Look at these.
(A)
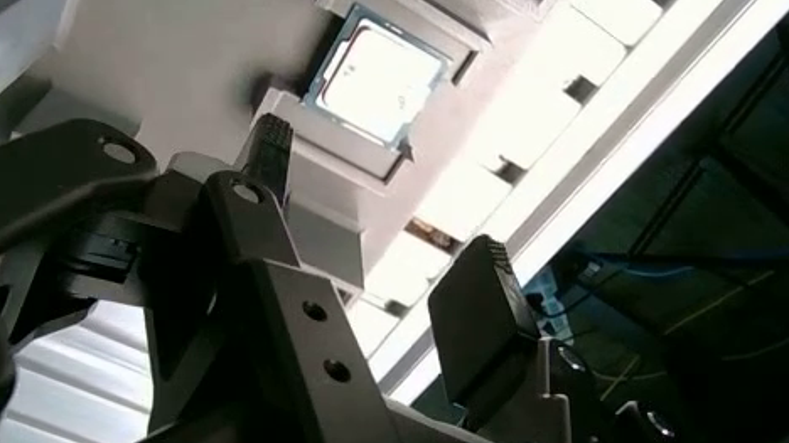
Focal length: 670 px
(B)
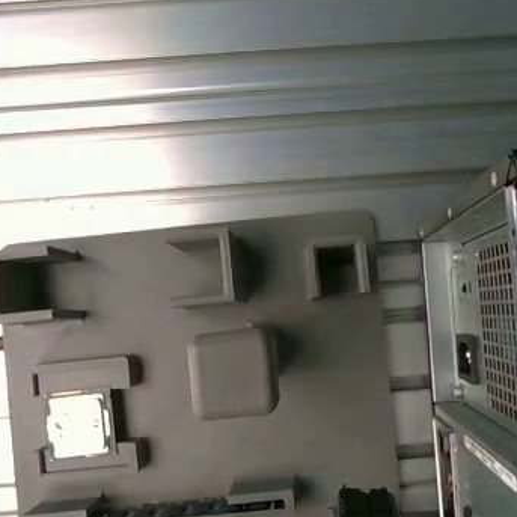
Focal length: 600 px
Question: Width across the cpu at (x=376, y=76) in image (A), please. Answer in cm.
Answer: Width-wise, the cpu at (x=376, y=76) in image (A) comes in at 3.6 centimeters.

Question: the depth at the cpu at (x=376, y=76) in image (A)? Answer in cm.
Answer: The cpu at (x=376, y=76) in image (A) has a depth from the camera of 22.1 centimeters.

